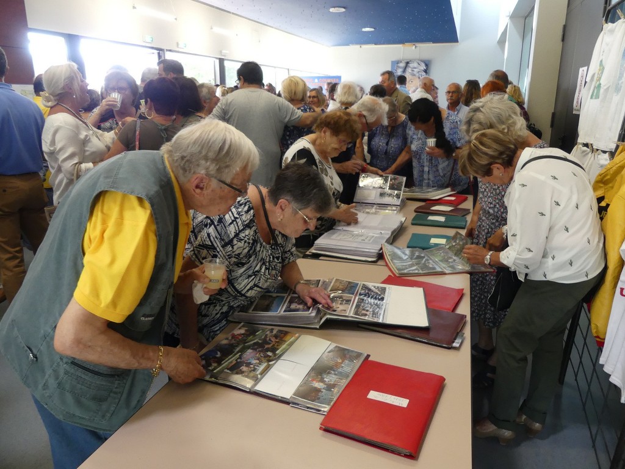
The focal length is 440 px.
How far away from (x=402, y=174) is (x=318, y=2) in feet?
14.7

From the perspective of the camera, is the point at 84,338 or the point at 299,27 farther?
the point at 299,27

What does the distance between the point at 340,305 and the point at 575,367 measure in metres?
1.88

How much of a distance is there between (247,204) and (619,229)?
50.5 inches

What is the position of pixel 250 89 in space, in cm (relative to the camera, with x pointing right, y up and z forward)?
(-47, 110, 331)

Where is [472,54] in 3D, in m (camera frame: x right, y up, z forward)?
(4.57, 5.15, 12.46)

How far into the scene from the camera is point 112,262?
868 millimetres

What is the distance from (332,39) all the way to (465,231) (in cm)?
1059

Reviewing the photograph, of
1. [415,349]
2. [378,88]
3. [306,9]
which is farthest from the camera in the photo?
[306,9]

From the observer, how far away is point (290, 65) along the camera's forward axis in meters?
12.4

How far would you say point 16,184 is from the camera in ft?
8.90

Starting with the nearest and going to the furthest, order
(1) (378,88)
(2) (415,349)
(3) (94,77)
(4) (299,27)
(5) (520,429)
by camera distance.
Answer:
(2) (415,349), (5) (520,429), (1) (378,88), (3) (94,77), (4) (299,27)

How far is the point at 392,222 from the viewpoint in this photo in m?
2.40

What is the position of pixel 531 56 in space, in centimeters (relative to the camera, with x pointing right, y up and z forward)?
(226, 183, 447)

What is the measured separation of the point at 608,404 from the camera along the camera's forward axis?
2203 mm

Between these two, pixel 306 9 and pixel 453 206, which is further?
pixel 306 9

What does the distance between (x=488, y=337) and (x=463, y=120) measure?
1244 millimetres

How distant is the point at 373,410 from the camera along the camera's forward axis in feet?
3.35

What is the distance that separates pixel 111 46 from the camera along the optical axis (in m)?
6.54

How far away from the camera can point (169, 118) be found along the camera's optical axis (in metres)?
2.60

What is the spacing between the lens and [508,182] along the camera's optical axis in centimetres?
178

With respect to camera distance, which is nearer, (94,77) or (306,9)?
(94,77)

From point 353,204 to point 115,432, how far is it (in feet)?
5.84
